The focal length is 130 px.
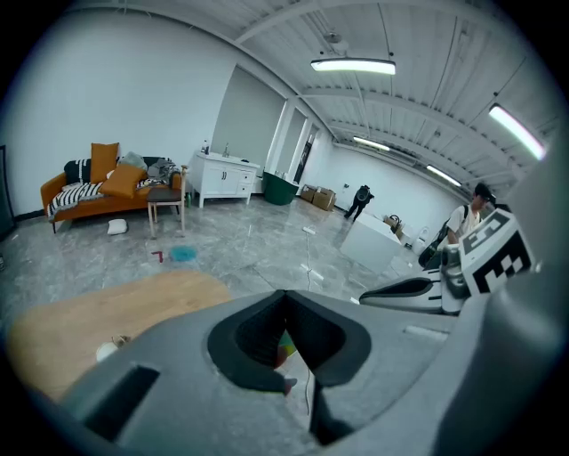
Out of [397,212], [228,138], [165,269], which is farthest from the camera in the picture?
[397,212]

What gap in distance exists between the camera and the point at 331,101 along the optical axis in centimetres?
258.0

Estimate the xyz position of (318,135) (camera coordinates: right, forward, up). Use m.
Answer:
(1.198, 4.155, 3.071)

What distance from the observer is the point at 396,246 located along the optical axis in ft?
4.95

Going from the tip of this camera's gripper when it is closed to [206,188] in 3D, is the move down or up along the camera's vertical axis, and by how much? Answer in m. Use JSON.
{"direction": "up", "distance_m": 0.573}

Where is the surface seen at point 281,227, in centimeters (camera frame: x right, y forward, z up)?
(-4.9, 211.5, -6.3)

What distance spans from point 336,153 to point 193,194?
5.39 m

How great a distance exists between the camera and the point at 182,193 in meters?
1.01

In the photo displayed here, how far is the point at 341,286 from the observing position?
1.29 metres

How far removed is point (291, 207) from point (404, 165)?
4202 mm

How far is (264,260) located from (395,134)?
14.725 feet

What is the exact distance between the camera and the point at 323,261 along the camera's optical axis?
5.298ft

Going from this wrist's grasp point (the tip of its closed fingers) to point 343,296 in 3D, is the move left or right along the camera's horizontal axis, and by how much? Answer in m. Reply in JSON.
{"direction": "right", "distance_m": 0.573}

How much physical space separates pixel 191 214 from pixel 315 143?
14.644 ft

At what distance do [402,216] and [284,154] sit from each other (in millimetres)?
4627

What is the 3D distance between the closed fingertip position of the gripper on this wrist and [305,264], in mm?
1431

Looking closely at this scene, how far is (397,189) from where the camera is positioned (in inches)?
155.67

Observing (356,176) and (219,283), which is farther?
(356,176)

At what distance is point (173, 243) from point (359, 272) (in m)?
2.18

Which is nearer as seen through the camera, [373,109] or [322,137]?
[373,109]

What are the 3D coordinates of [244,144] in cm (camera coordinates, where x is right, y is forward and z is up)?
(-80.4, 245.6, 160.4)

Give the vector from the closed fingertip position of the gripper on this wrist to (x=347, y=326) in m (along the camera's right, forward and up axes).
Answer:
(0.025, -0.053, -0.001)

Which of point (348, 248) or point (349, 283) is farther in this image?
point (348, 248)

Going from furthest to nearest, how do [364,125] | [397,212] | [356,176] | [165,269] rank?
1. [356,176]
2. [397,212]
3. [364,125]
4. [165,269]

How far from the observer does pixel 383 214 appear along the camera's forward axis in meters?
4.41

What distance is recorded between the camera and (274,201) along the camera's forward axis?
3.09 metres

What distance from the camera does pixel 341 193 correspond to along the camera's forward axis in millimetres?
5246
